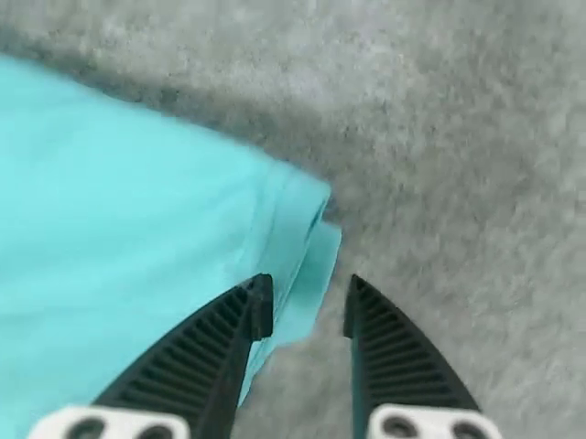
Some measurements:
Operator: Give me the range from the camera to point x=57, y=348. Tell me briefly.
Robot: Along the camera's viewing axis, point x=57, y=348 is 15.2cm out.
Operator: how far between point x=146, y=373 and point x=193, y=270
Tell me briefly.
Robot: The real-world distance between point x=146, y=373 and point x=193, y=270 is approximately 7.0cm.
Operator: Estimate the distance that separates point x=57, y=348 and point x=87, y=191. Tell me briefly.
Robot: A straight line from point x=57, y=348 to point x=87, y=191 would be 6.0cm long.
